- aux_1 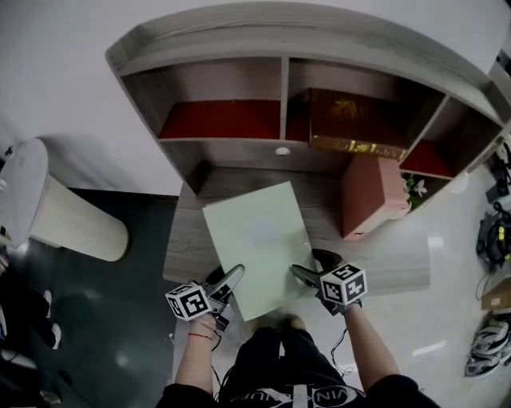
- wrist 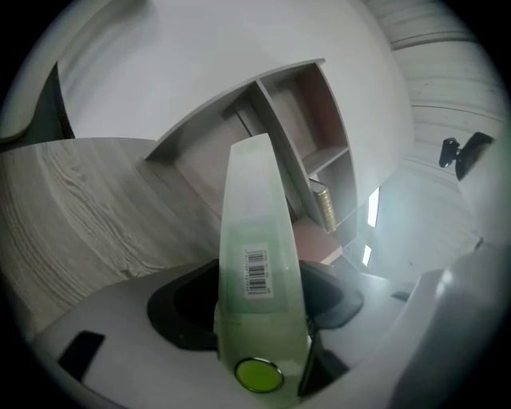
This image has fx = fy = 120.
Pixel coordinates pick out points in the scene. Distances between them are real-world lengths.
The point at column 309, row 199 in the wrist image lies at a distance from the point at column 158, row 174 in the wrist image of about 48.3 centimeters.
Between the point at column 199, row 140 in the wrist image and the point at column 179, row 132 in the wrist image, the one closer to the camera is the point at column 179, row 132 in the wrist image.
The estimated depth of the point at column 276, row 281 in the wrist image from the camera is 8.7 centimeters.
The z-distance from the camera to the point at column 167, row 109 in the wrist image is 28.2 centimeters.
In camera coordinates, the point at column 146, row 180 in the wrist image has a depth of 20.8 centimeters.
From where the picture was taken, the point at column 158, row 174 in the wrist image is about 25.9 centimeters away.
